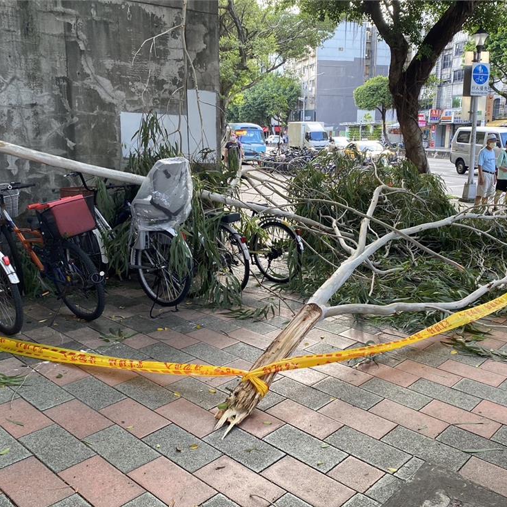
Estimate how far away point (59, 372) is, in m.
3.492
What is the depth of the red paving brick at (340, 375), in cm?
357.0
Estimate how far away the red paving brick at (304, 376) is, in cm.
351.6
